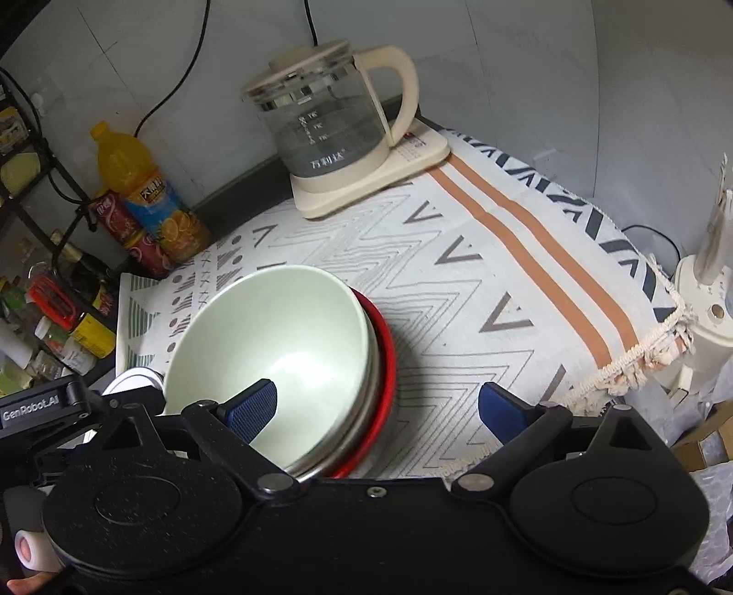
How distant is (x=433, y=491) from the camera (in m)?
0.06

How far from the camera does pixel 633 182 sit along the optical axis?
0.70 metres

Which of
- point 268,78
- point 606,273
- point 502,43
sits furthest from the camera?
point 502,43

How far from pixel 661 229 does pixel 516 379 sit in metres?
0.84

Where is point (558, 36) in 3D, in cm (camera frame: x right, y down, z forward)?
(40.6, -59.3, 50.7)

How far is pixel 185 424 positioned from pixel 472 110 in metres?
0.71

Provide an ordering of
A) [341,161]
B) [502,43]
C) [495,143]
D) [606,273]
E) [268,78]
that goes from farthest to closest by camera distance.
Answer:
[495,143] > [502,43] > [341,161] > [268,78] > [606,273]

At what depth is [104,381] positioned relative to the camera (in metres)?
0.42

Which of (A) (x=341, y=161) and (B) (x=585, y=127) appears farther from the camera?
(B) (x=585, y=127)

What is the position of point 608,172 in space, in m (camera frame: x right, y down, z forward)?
(0.686, -0.383, 0.786)

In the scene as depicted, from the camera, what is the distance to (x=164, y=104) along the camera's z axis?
15.45 inches

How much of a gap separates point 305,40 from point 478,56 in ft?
1.08

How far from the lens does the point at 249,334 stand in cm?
22.6

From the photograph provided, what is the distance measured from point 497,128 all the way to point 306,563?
2.577ft

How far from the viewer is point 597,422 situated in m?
0.08

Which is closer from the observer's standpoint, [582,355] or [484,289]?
[582,355]

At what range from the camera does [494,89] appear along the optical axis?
1.883 ft

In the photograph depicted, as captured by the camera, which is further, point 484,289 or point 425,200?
point 425,200

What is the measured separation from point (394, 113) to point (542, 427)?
56.7 centimetres

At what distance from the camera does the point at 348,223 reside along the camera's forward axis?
1.341 feet

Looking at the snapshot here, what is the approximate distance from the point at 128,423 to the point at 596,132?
1.09 metres

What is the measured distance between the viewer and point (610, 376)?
22.1cm

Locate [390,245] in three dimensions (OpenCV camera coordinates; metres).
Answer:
(0.015, -0.060, 0.364)
